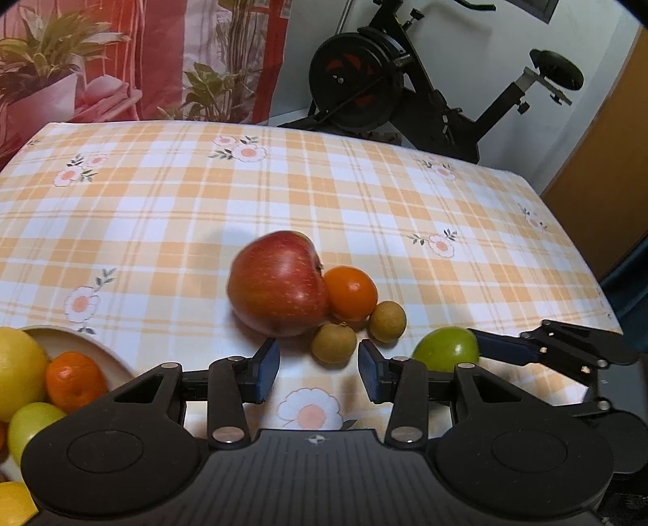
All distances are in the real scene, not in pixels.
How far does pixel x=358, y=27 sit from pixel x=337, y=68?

~35.8 centimetres

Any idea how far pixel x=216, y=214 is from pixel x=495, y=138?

~133.4 centimetres

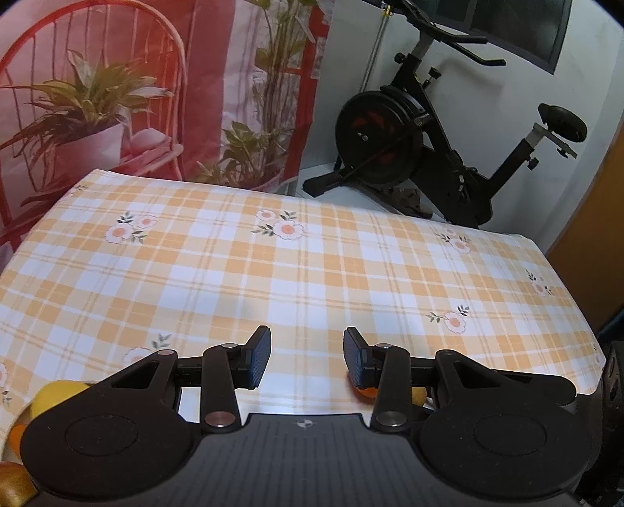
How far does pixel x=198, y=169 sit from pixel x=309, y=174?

~90.8 centimetres

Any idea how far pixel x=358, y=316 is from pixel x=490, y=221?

~130.0 centimetres

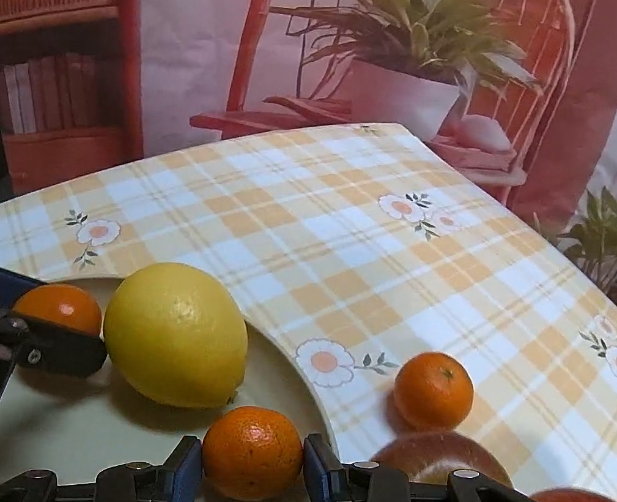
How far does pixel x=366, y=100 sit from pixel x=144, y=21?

~27.7 centimetres

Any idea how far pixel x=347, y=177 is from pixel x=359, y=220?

~6.7 centimetres

